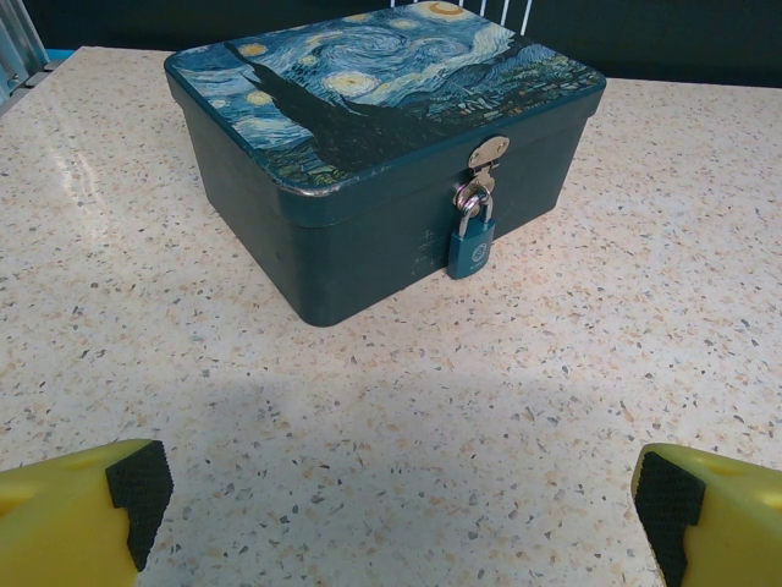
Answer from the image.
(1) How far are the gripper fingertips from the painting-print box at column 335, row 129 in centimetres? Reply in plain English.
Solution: I estimate 13.3 cm.
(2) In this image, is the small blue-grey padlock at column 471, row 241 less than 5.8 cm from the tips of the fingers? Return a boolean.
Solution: False
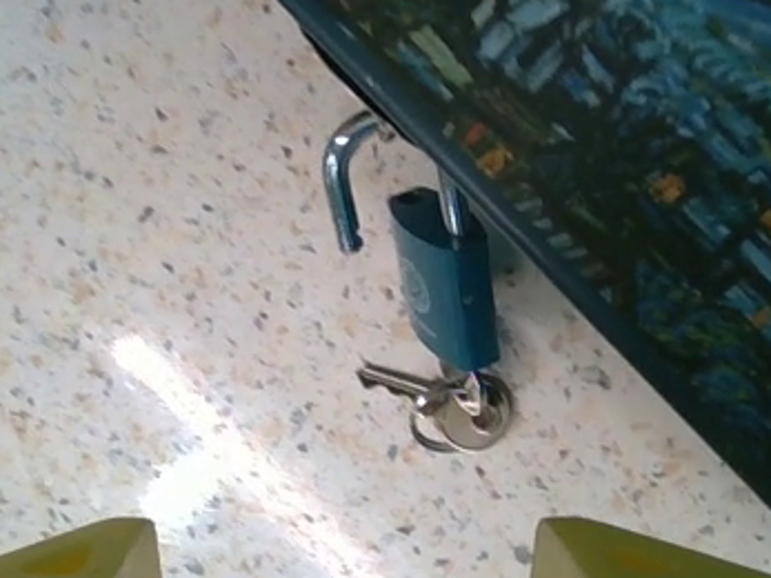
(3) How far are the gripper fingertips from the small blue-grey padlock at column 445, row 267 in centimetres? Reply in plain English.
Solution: I estimate 6.3 cm.
